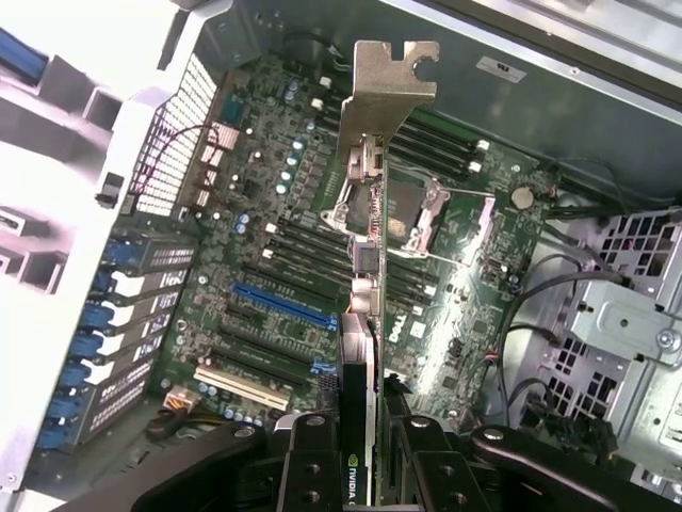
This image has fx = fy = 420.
Locate a silver bracket and estimate the distance from the camera (centimetres).
column 390, row 97, 12cm
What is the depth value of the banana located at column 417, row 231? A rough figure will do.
I'd need a view that shows the banana, and this one doesn't.
Now find how far pixel column 152, row 100 is from pixel column 545, row 394. A rough figure will do.
40cm
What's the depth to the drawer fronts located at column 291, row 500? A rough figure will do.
The camera can't see the drawer fronts from here.
